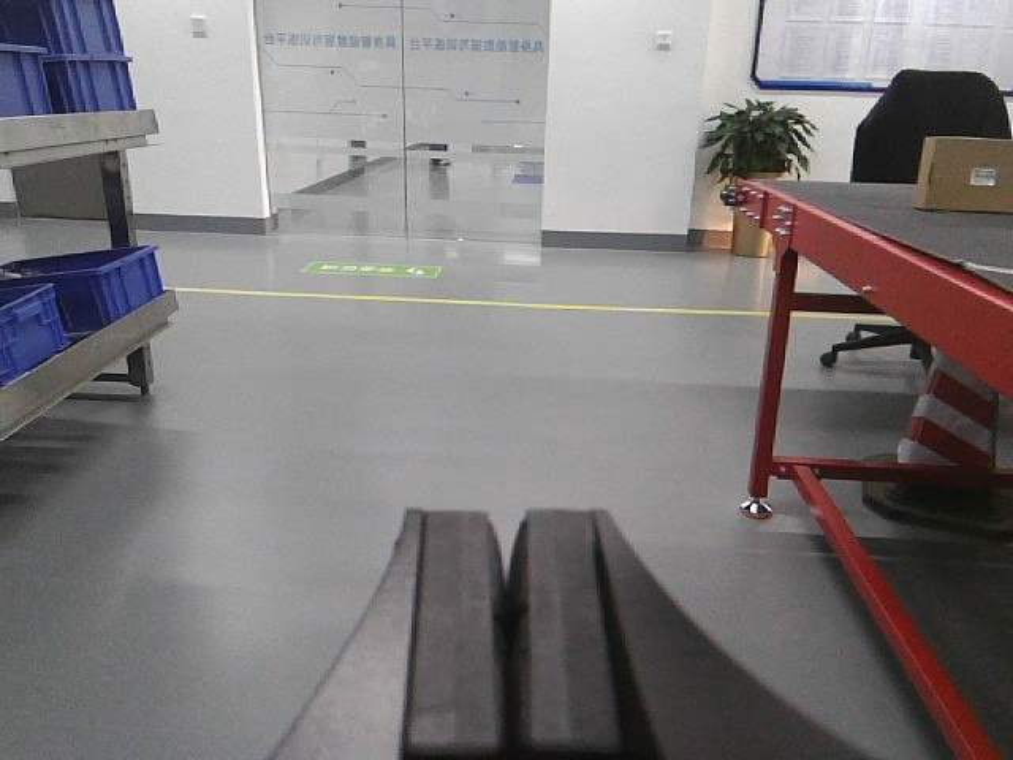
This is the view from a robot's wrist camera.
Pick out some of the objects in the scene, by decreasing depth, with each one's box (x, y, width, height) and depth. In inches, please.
1. black office chair: [820, 70, 191, 302]; 116.2 in
2. blue plastic crate: [0, 245, 165, 94]; 80.3 in
3. blue plastic crate: [43, 54, 93, 58]; 75.3 in
4. red and white traffic cone: [897, 352, 100, 120]; 74.0 in
5. blue plastic crate: [0, 285, 70, 101]; 71.5 in
6. blue plastic crate: [0, 44, 52, 73]; 67.0 in
7. cardboard box: [915, 136, 98, 78]; 66.0 in
8. metal shelf rack: [0, 111, 177, 329]; 65.9 in

